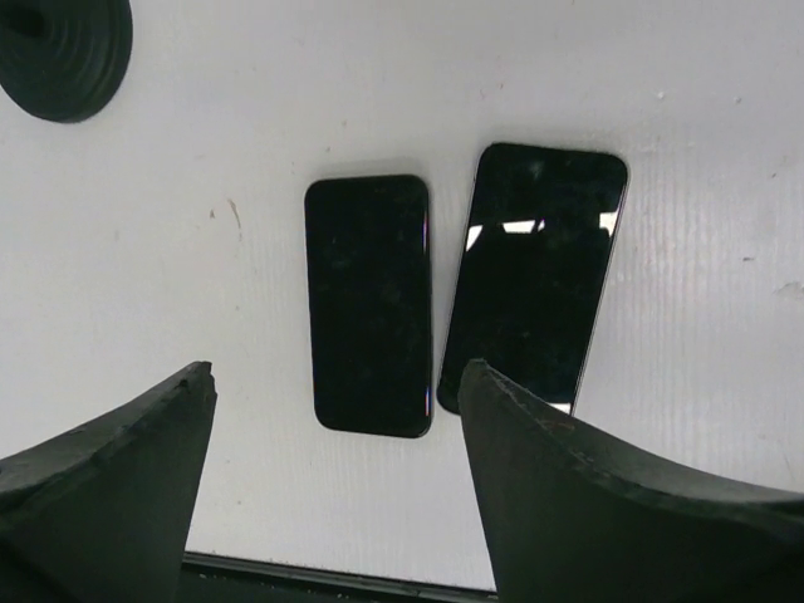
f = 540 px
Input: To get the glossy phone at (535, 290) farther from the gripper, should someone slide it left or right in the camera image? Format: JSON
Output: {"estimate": "right"}
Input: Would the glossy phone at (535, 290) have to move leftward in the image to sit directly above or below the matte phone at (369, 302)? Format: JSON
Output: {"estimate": "yes"}
